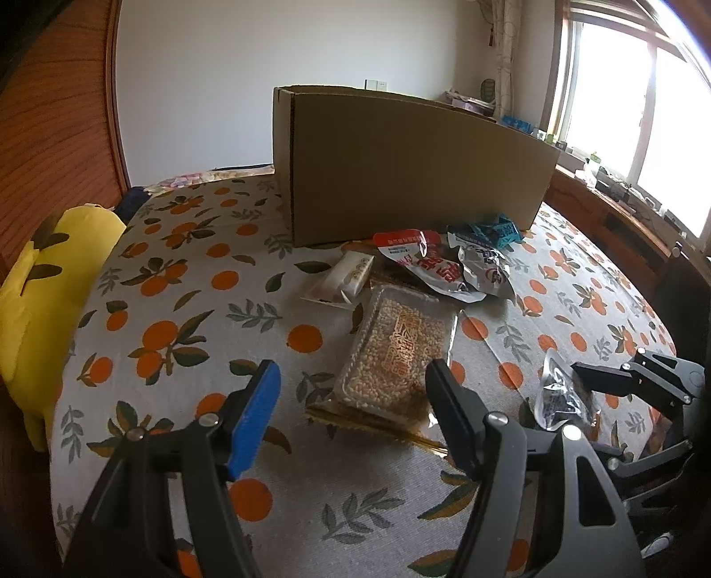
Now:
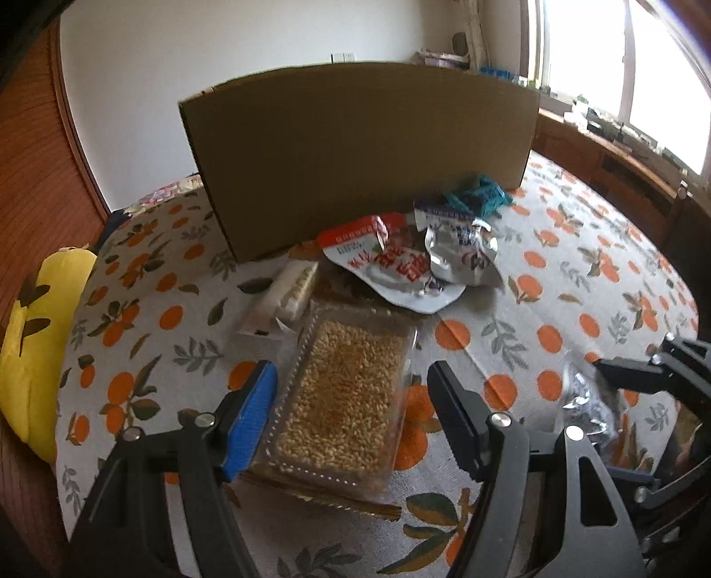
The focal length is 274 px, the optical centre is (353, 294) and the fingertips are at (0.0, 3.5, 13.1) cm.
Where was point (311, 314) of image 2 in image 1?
[373, 292]
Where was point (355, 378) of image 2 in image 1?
[414, 341]
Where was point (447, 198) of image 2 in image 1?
[472, 228]
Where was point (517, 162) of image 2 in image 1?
[530, 208]
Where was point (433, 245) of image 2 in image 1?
[463, 260]
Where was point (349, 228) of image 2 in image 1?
[398, 235]
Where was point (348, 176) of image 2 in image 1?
[403, 193]
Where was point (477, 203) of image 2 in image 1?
[495, 236]
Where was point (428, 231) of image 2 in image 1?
[460, 248]
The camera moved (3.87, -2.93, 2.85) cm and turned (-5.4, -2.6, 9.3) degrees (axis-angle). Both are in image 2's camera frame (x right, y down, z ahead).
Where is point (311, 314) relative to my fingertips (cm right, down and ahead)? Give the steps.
Match in image 1: (373, 292)
Lens distortion: small
Corrected for the turn = (373, 292) rotated by (5.4, 2.6, -9.3) degrees = (383, 262)
Shift in x = 383 - 311 = 72 px
Pixels from centre = 383 - 353 = 30 px
Depth = (focal length * move right - pixels from centre * move ahead) / shift = (274 * 3.87 - 30 * 2.85) / 72 = (1060.38 - 85.5) / 72 = 974.88 / 72 = 13.5 cm
Right of the camera = (x - centre x) * depth / focal length = (311 - 353) * 13.5 / 274 = -2.1 cm
Down from the camera = (y - centre y) * depth / focal length = (314 - 294) * 13.5 / 274 = 1.0 cm
Offset = (right, down, depth) - fingertips = (-2.1, 1.0, 13.5) - (0.0, 3.5, 13.1) = (-2.1, -2.5, 0.4) cm
Between the fingers? no
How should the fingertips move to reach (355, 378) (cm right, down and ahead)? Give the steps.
Match in image 1: (414, 341)
Lens distortion: small
Corrected for the turn = (414, 341) rotated by (5.4, 2.6, -9.3) degrees = (431, 304)
Shift in x = 431 - 355 = 76 px
Pixels from centre = 431 - 353 = 78 px
Depth = (focal length * move right - pixels from centre * move ahead) / shift = (274 * 3.87 - 78 * 2.85) / 76 = (1060.38 - 222.3) / 76 = 838.08 / 76 = 11.0 cm
Right of the camera = (x - centre x) * depth / focal length = (355 - 353) * 11.0 / 274 = 0.1 cm
Down from the camera = (y - centre y) * depth / focal length = (378 - 294) * 11.0 / 274 = 3.4 cm
Offset = (right, down, depth) - fingertips = (0.1, 3.4, 11.0) - (0.0, 3.5, 13.1) = (0.1, -0.1, -2.1) cm
Between the fingers? yes
